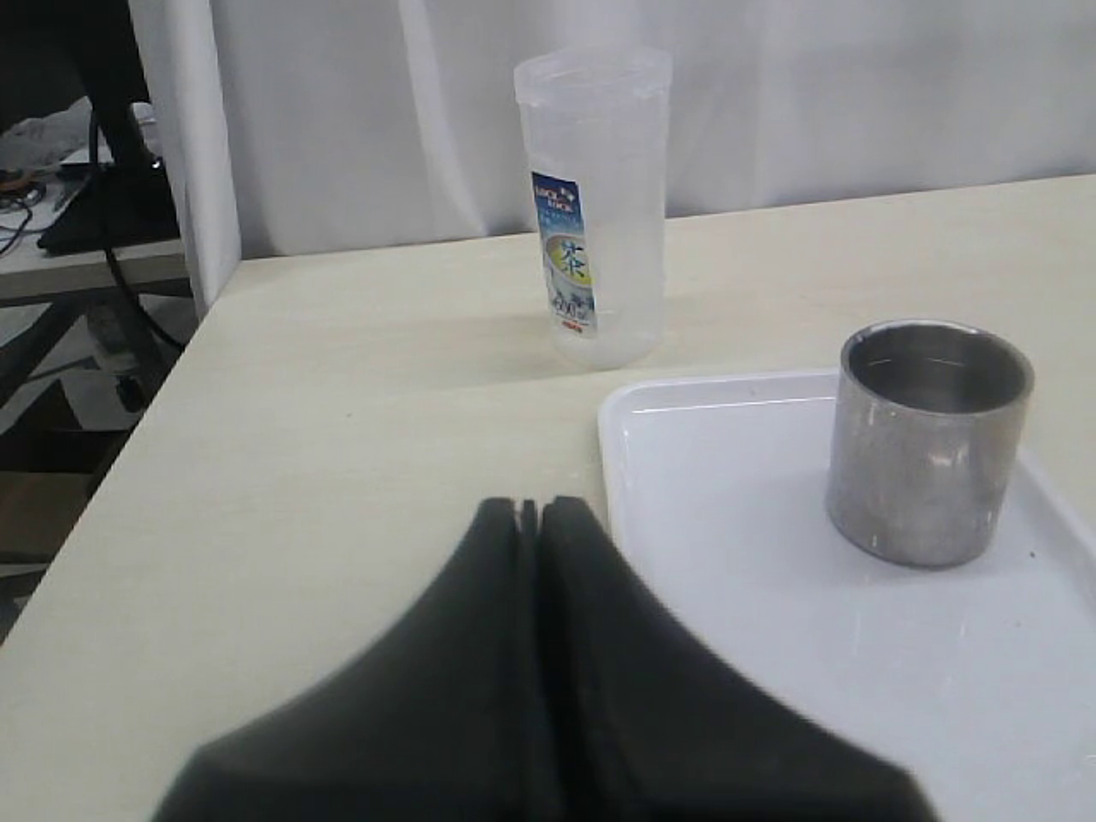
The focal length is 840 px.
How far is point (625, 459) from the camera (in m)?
0.431
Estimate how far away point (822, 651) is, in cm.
32.4
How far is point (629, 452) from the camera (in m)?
0.435
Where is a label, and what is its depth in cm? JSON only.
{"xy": [569, 274], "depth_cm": 47.5}
